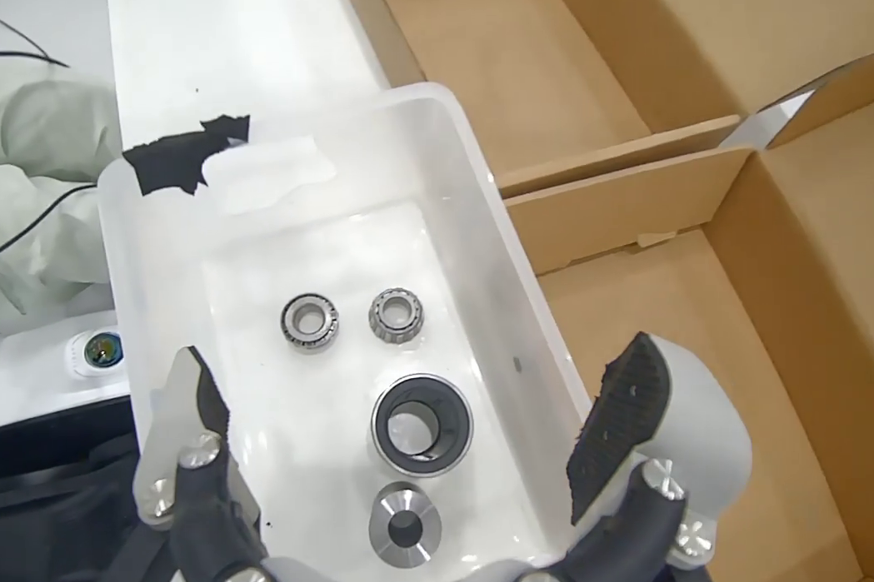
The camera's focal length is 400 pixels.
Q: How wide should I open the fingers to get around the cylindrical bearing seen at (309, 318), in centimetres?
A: Approximately 3.8 centimeters.
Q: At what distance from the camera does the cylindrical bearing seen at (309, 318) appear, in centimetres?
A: 27.3 centimeters from the camera.
